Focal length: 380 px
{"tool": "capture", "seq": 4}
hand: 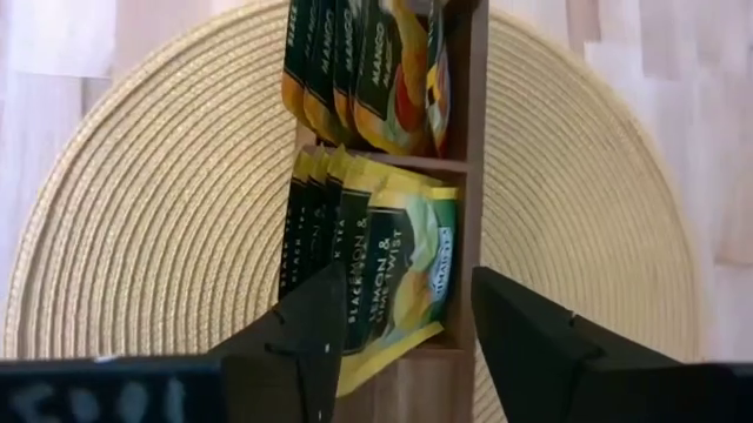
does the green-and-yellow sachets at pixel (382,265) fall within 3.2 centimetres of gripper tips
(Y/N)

Y

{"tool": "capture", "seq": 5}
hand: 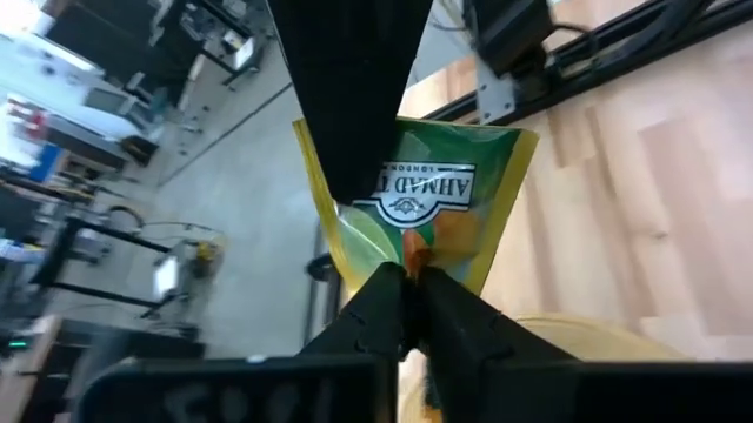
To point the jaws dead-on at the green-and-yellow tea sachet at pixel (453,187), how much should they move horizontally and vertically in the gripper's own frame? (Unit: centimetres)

The move is 0.7 centimetres right and 3.1 centimetres up.

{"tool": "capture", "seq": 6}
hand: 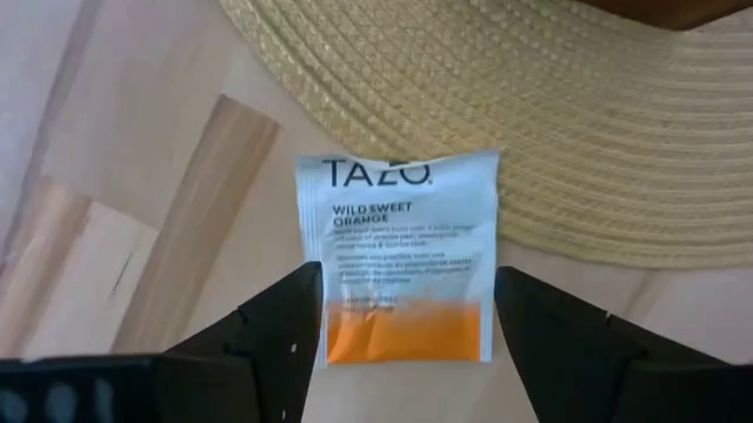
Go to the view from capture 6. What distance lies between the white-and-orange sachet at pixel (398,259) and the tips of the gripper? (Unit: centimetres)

Approximately 2.1 centimetres.

